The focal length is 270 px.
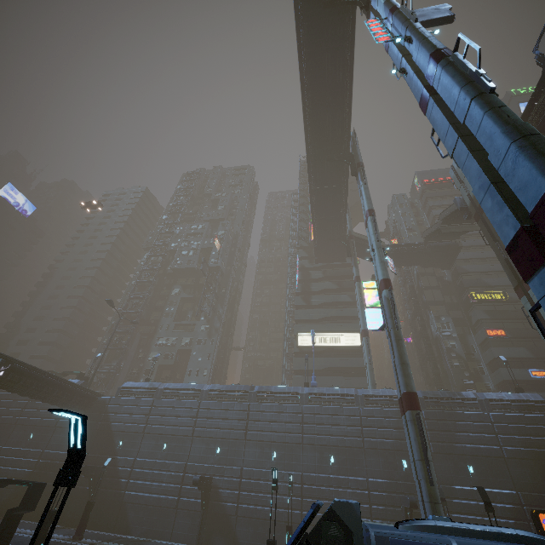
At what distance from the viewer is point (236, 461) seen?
91.4 ft

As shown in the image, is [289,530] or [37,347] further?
[37,347]

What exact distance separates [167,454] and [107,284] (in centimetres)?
5879

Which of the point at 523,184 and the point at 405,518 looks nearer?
the point at 523,184

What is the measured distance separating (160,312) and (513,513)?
5861 cm

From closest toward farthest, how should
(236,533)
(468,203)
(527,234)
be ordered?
(527,234), (236,533), (468,203)

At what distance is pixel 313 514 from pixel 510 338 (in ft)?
155

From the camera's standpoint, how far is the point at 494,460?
80.2 feet

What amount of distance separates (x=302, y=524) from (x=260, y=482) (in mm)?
24918

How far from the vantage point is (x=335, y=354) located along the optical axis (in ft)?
149

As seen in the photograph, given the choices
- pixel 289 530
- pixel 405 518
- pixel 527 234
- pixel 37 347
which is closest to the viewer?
pixel 527 234

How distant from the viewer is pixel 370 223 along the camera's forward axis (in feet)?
89.4

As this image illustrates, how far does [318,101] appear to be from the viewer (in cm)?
3247

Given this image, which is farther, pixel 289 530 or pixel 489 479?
pixel 489 479

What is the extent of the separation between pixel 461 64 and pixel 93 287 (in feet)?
265

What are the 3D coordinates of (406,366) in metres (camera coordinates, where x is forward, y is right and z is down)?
(18.38, 9.04, 6.35)

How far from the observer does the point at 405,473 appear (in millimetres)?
24922

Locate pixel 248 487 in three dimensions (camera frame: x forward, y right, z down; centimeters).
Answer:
(2617, -233, 2065)

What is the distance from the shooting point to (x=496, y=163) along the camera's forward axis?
732cm

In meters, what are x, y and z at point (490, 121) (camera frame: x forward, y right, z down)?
(7.59, 6.06, -4.21)

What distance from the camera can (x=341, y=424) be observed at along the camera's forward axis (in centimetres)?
2800

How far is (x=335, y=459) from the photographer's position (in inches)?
1043

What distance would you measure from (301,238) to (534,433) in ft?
155
